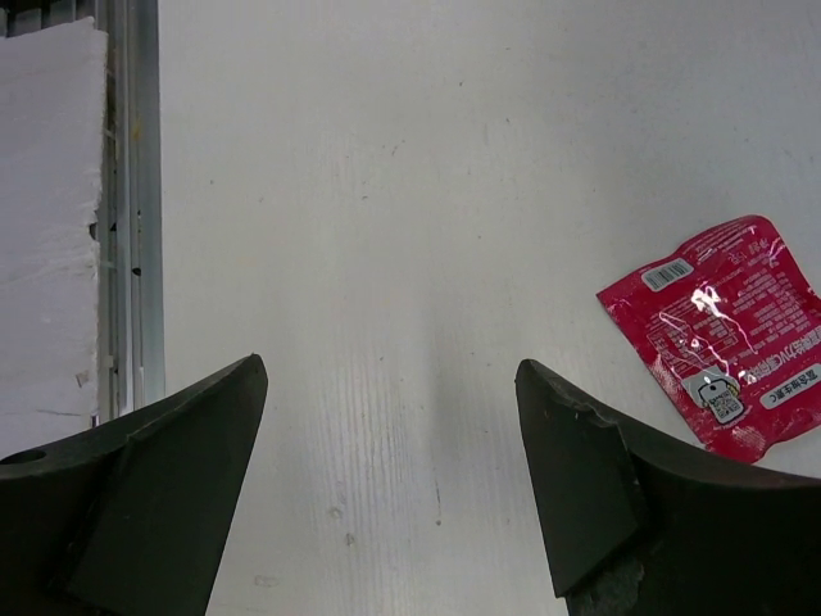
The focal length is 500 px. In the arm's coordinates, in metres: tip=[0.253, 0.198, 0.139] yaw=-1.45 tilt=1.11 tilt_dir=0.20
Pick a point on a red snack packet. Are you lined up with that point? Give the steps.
Red snack packet: pixel (720, 317)
Where the gripper would land if it went straight down: (433, 395)
Error right in the image ≈ 0.142 m
Error up in the image ≈ 0.036 m
Image right, in the arm's axes = (cos(yaw), sin(yaw)) = (cos(-1.45), sin(-1.45)) = (0.121, -0.993)
Image up, in the arm's axes = (-sin(yaw), cos(yaw)) = (0.993, 0.121)
Move = error right * image right + error up * image up = 0.142 * (0.121, -0.993) + 0.036 * (0.993, 0.121) = (0.053, -0.137) m
New position = tip + move = (0.253, 0.198) + (0.053, -0.137) = (0.306, 0.061) m
Distance to move = sqrt(0.053^2 + (-0.137)^2) = 0.147 m
Lined up (within 0.02 m)? 0.147 >= 0.02, so no
